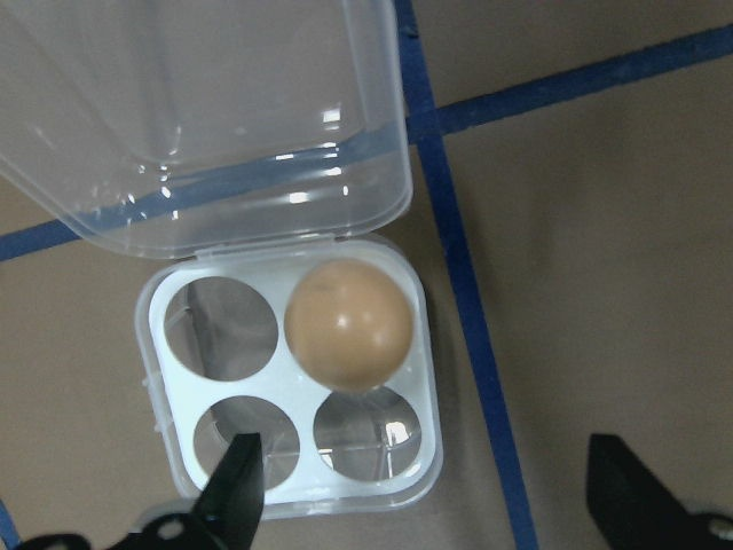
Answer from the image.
Q: distance between the brown egg at (349,314) and the egg tray at (184,395)? Tell me briefly.
=> 7.8 centimeters or so.
The brown egg — how wide is it in reality? Tell me briefly.
=> Maybe 4.2 centimeters.
Is the brown egg or is the egg tray the farther one from the camera? Tell me briefly.
=> It would be the egg tray.
